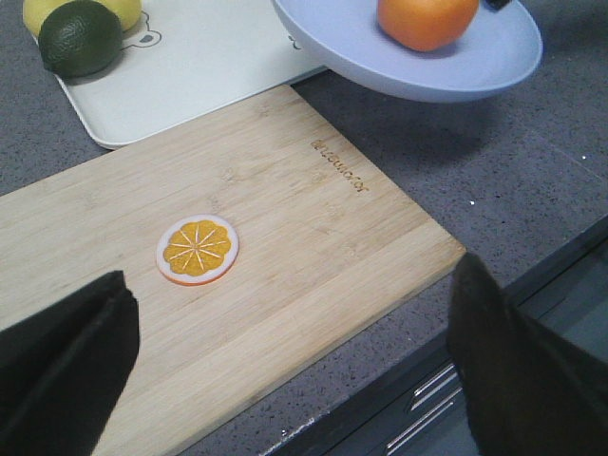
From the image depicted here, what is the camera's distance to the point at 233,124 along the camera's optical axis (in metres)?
0.412

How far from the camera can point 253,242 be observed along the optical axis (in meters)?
0.332

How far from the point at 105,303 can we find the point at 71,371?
0.015 metres

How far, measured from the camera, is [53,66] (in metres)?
0.444

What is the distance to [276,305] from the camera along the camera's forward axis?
302 millimetres

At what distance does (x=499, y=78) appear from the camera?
1.202ft

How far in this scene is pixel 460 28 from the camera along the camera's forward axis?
0.371 m

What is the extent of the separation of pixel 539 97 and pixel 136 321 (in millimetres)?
459

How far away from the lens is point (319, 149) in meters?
0.390

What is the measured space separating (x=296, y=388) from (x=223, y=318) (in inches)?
2.44

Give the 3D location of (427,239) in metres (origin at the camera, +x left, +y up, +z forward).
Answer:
(-0.087, -0.023, 0.330)

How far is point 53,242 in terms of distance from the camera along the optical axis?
0.332 meters

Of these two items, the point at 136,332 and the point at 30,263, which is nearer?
the point at 136,332

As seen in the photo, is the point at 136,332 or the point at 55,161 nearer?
the point at 136,332

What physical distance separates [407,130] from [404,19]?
9.9cm

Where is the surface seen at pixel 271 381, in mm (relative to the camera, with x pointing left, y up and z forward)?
(19, -101, 271)

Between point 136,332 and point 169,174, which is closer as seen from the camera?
point 136,332

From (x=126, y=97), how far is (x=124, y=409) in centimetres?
30.6

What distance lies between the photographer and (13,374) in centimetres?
6.5

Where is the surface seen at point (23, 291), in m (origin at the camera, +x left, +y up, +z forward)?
(0.184, -0.055, 0.307)

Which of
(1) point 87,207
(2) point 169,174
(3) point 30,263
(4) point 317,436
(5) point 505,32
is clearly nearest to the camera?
(4) point 317,436

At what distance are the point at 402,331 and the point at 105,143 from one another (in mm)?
286

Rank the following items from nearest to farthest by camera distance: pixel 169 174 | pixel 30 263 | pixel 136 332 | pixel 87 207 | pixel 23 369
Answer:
pixel 23 369, pixel 136 332, pixel 30 263, pixel 87 207, pixel 169 174
